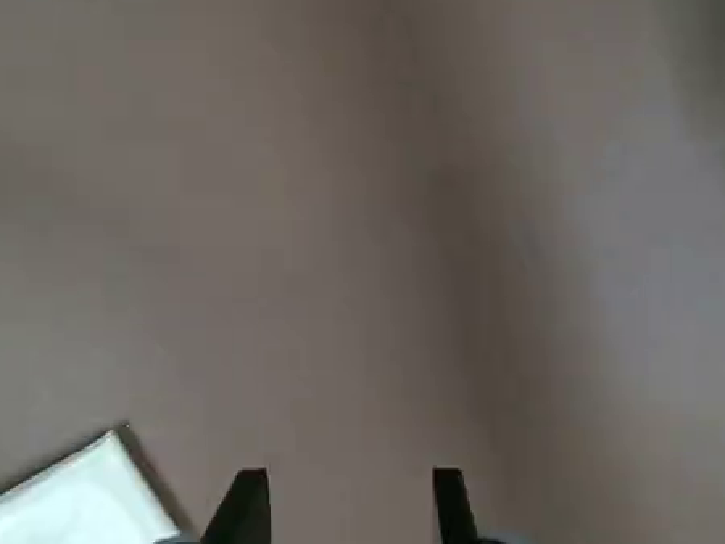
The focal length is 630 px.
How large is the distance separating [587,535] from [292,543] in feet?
0.876

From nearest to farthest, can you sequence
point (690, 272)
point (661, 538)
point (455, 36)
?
point (455, 36)
point (690, 272)
point (661, 538)

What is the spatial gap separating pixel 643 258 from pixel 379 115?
0.833ft

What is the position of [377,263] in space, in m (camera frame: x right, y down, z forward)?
(0.013, -0.007, 0.512)

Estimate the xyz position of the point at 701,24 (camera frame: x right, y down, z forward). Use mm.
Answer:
(275, -201, 493)

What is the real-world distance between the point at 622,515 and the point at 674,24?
0.429m

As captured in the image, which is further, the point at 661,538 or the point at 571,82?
the point at 661,538

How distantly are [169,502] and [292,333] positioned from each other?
18.2cm

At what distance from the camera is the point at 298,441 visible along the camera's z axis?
533mm

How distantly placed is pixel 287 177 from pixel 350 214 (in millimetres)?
58

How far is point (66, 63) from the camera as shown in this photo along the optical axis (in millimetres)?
479

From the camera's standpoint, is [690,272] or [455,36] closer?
[455,36]

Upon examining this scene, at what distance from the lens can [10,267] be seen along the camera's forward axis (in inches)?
19.72

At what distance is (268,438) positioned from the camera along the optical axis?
0.531 metres

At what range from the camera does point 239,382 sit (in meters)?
0.523

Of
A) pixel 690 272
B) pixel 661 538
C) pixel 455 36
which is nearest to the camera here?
pixel 455 36

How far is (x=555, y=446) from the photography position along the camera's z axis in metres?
0.544

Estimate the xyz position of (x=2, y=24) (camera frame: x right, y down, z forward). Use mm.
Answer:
(-268, -184, 474)

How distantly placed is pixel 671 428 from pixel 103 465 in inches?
19.43

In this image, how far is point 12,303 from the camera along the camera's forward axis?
1.657 ft

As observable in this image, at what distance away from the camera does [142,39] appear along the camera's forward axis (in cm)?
47.8

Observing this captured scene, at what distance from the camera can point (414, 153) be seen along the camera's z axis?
49.9cm
